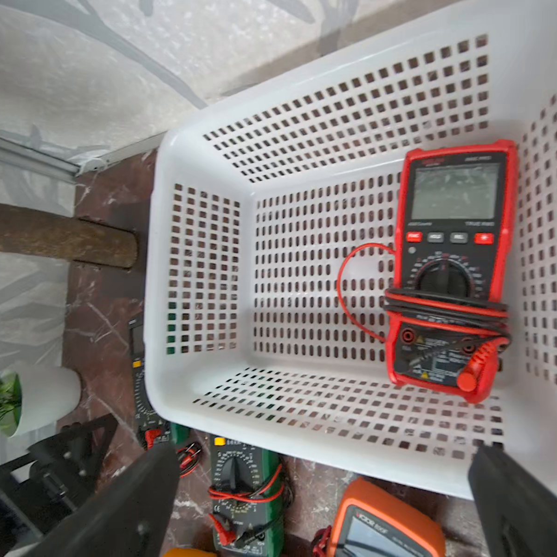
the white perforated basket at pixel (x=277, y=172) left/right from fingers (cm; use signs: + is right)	-5.2
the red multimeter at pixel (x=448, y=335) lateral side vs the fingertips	right
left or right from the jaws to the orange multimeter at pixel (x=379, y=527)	right
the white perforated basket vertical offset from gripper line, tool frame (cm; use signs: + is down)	-3.2
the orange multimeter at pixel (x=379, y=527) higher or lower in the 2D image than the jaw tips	lower
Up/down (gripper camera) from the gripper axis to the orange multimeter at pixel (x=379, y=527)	down
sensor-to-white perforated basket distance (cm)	34.7
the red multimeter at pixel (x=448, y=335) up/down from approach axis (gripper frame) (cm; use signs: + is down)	4.0
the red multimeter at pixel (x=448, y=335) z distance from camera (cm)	21.5
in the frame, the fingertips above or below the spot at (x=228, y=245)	below
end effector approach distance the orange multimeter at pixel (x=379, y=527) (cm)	7.3
